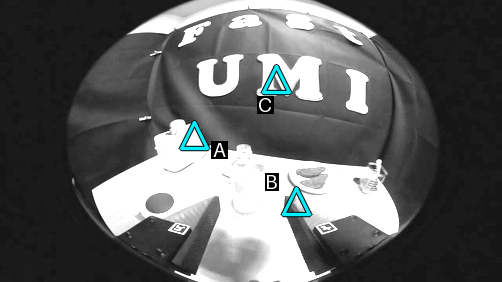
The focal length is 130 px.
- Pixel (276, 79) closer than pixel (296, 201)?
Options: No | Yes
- No
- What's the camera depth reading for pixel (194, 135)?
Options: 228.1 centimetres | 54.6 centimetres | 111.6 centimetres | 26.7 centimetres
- 54.6 centimetres
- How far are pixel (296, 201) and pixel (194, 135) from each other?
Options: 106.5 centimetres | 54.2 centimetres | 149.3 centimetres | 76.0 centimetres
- 54.2 centimetres
